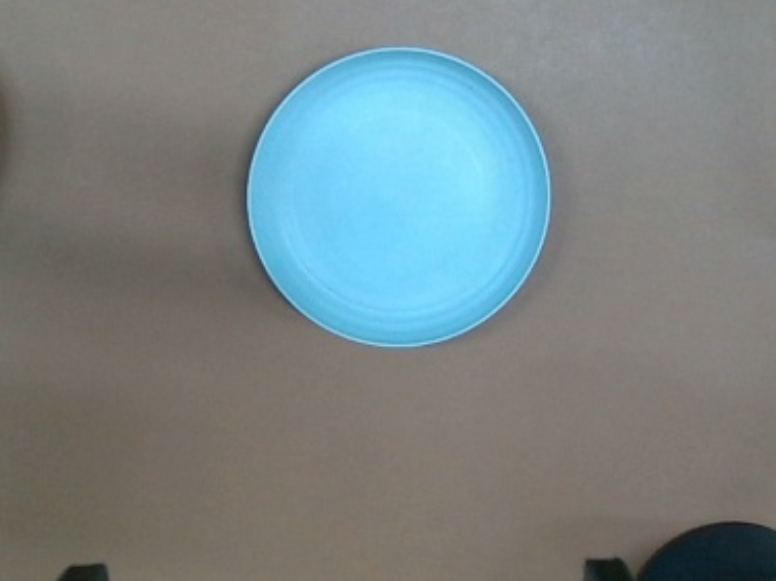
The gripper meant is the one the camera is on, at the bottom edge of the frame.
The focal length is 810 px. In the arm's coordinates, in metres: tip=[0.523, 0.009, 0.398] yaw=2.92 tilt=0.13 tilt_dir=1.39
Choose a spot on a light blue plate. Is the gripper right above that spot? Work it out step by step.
Light blue plate: pixel (399, 196)
Going straight down, the gripper lands at: (378, 221)
Gap right in the picture ≈ 0.014 m
Gap up in the picture ≈ 0.018 m
Picture right, in the arm's axes = (cos(yaw), sin(yaw)) = (cos(2.92), sin(2.92)) = (-0.976, 0.220)
Picture up, in the arm's axes = (-sin(yaw), cos(yaw)) = (-0.220, -0.976)
Move = gap right × picture right + gap up × picture up = 0.014 × (-0.976, 0.220) + 0.018 × (-0.220, -0.976) = (-0.018, -0.014) m
Target = tip + move = (0.523, 0.009) + (-0.018, -0.014) = (0.505, -0.005) m
Distance to move = √((-0.018)² + (-0.014)²) = 0.023 m
Lined up (within 0.02 m)? 0.023 ≥ 0.02, so no
